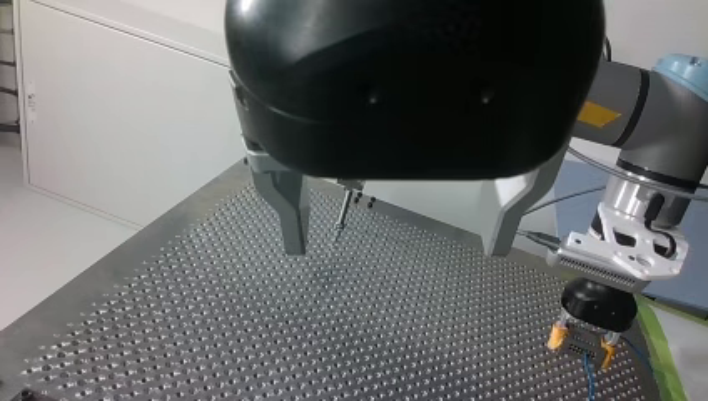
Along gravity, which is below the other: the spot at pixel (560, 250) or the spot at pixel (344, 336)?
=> spot at pixel (344, 336)
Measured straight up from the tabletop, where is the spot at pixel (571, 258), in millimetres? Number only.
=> 262
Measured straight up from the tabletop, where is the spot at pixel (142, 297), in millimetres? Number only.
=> 0
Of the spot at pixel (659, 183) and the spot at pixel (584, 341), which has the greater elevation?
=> spot at pixel (659, 183)
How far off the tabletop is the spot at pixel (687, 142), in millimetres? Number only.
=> 372
